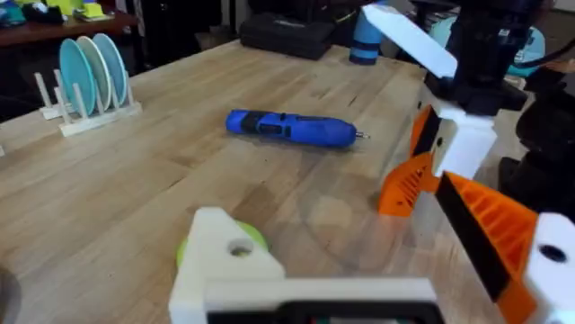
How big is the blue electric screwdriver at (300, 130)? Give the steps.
Real span: about 23.4 cm
Opposite edges: (225, 123), (366, 136)
Span in the image = sqrt((366 - 225)^2 + (136 - 123)^2) = 142 px
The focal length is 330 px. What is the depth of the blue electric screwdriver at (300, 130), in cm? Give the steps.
Distance = focal length * real span / span in the image = 330 * 23.4 / 142 = 54.4 cm
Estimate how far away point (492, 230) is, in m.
0.128
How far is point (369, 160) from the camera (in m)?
0.505
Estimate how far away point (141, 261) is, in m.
0.328
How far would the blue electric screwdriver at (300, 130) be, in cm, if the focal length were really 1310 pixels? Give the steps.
Distance = focal length * real span / span in the image = 1310 * 23.4 / 142 = 215.9 cm
